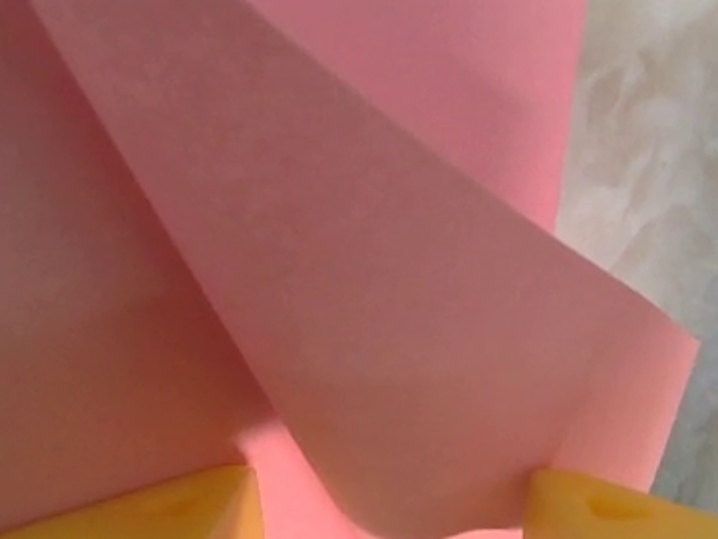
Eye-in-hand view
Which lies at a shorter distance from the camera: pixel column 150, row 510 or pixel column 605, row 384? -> Pixel column 150, row 510
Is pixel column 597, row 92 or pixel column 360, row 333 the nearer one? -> Pixel column 360, row 333
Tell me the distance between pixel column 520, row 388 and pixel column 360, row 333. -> 0.9 in
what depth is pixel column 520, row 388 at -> 3.7 in
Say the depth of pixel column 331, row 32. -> 3.1 in
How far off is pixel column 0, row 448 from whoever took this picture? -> 2.9 in
